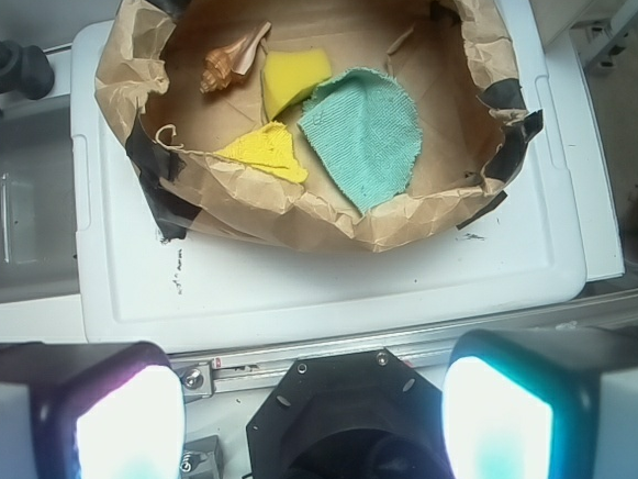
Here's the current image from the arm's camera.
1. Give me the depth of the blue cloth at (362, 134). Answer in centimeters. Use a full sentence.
The distance between the lens and the blue cloth at (362, 134) is 28.7 cm.
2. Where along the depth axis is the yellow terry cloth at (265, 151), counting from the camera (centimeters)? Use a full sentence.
Seen from the camera, the yellow terry cloth at (265, 151) lies at a depth of 28.9 cm.
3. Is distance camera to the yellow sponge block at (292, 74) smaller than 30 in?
yes
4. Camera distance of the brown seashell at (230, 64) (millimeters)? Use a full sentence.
The estimated depth of the brown seashell at (230, 64) from the camera is 282 mm.
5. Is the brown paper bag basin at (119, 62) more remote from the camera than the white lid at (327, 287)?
no
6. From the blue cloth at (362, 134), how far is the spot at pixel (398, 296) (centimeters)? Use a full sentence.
Measured point to point, the blue cloth at (362, 134) and the spot at pixel (398, 296) are 13.0 cm apart.
